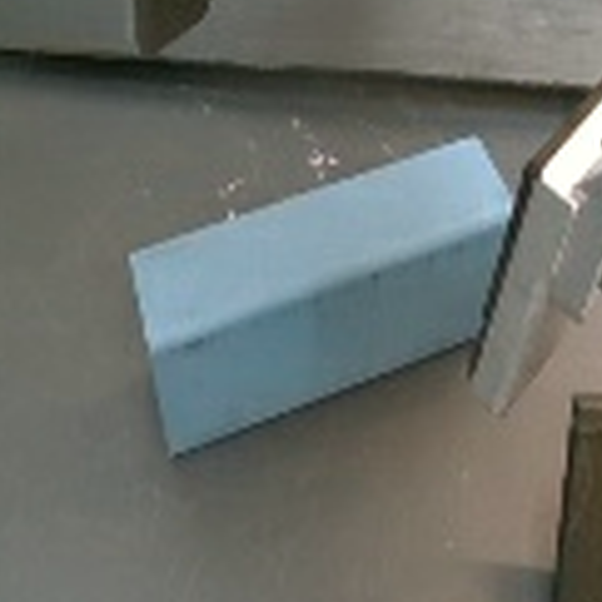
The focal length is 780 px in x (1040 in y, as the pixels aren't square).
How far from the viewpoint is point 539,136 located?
281 mm

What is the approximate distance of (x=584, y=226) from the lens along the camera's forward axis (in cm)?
11.3

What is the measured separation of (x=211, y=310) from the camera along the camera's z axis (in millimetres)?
191

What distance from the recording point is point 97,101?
0.958 feet

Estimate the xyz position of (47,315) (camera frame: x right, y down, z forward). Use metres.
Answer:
(-0.080, 0.004, 0.241)

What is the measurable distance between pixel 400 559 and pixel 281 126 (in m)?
0.13

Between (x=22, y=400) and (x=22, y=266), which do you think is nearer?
(x=22, y=400)

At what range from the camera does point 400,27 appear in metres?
0.28

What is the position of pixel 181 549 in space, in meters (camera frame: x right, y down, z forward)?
(-0.031, 0.049, 0.203)

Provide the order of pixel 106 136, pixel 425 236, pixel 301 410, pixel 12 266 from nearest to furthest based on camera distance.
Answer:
pixel 425 236
pixel 301 410
pixel 12 266
pixel 106 136

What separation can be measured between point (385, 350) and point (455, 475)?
3.2cm

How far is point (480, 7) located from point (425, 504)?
141 mm

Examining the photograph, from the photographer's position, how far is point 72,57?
30.5cm

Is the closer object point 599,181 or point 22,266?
point 599,181

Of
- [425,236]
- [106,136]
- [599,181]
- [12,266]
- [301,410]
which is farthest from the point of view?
[106,136]

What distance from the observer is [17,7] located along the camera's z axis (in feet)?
0.96

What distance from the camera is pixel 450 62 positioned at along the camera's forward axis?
0.921 ft

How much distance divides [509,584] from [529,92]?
14.3 cm

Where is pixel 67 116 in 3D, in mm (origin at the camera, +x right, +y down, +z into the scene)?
(-87, -51, 288)

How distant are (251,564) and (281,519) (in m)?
0.01

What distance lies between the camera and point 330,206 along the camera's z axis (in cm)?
20.8

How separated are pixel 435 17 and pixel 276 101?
6.1 cm
